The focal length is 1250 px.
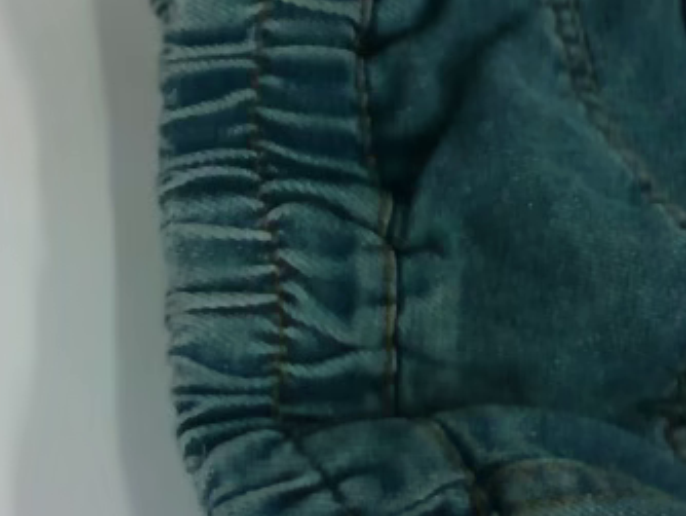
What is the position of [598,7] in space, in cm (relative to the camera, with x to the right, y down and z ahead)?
(5.4, -5.3, 27.1)

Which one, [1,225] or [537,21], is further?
[537,21]

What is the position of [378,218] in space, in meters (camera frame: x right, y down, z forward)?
(0.006, -0.007, 0.222)

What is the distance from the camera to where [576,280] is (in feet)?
0.737

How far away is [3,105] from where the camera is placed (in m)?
0.210

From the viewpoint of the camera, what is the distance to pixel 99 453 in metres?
0.203

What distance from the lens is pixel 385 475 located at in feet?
0.684

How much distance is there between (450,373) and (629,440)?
1.68 inches

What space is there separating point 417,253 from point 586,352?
35 millimetres

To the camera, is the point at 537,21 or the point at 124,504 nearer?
the point at 124,504

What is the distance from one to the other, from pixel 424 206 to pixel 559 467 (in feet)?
0.171

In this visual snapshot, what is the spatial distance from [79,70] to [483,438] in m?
0.095

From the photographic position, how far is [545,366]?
222 millimetres

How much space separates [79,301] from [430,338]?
0.061 m

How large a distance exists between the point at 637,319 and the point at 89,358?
0.098m

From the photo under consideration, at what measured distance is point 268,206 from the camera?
8.68 inches

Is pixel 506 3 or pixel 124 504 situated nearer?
pixel 124 504

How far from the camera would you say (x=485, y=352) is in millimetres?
220

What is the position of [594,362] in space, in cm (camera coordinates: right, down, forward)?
(4.5, 1.9, 22.6)

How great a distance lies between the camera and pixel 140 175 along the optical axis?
0.218m

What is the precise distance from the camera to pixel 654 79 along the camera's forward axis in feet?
0.905
